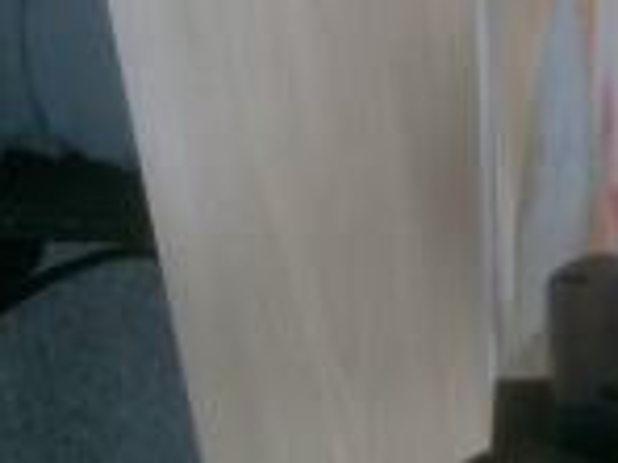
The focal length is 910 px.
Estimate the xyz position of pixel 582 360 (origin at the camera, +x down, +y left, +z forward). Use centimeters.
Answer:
(1.2, -2.6, 8.4)

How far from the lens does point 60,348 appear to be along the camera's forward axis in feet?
3.38

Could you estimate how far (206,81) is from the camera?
334mm

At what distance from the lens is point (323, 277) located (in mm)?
344

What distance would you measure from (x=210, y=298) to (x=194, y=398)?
0.04 m

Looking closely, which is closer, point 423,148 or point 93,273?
point 423,148

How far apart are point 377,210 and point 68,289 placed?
2.384 feet

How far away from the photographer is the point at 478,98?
31.4 centimetres

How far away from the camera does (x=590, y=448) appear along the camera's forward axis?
0.249ft

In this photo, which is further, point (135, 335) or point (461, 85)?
point (135, 335)

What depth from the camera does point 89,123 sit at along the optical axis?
428 mm

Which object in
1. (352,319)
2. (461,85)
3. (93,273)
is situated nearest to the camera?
(461,85)

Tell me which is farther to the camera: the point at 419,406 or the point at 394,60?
the point at 419,406

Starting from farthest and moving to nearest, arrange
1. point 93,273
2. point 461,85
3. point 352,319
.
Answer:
point 93,273, point 352,319, point 461,85

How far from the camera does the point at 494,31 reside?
307mm

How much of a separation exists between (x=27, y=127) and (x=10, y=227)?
0.359 feet

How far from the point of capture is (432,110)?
319mm

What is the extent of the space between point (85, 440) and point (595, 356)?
102.4cm

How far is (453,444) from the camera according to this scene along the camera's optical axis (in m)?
0.35

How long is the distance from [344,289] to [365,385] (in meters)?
0.04

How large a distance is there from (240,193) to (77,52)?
0.12 metres

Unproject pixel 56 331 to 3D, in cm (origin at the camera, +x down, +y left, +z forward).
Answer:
(10.5, 25.0, 102.3)

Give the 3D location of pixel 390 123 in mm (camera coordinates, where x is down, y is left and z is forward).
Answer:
(-38, -29, 324)
